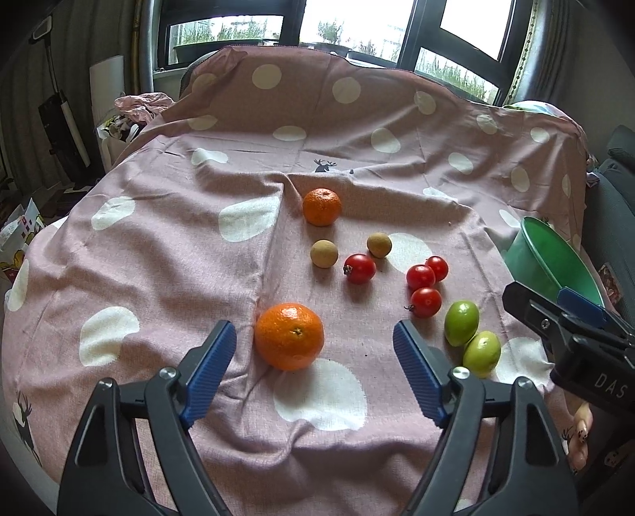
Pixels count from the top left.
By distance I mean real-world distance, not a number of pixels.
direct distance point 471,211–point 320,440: 0.354m.
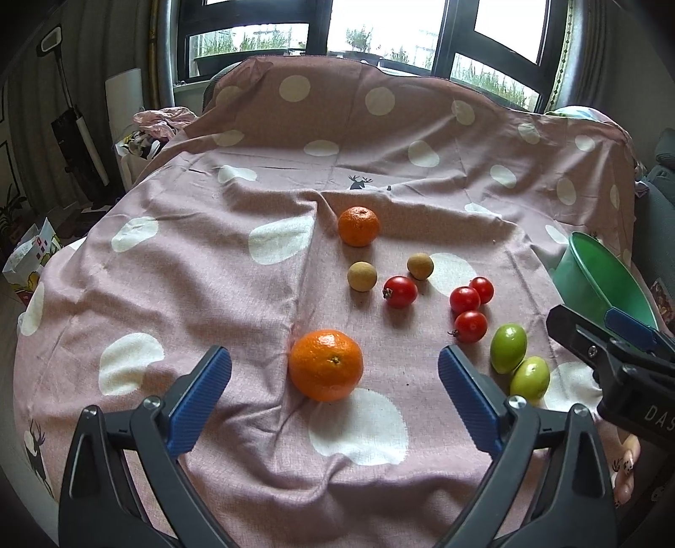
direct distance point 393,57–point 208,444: 1.442m.
